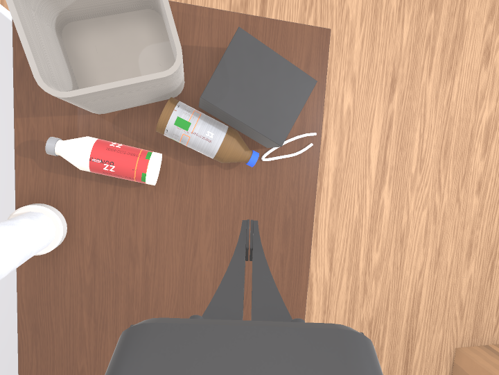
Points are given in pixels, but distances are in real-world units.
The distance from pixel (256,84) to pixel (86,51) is 11.8 inches.
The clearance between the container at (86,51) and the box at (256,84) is 1.6 inches.
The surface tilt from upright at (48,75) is 0°.
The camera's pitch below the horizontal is 77°.
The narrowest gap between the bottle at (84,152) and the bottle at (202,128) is 1.2 inches.
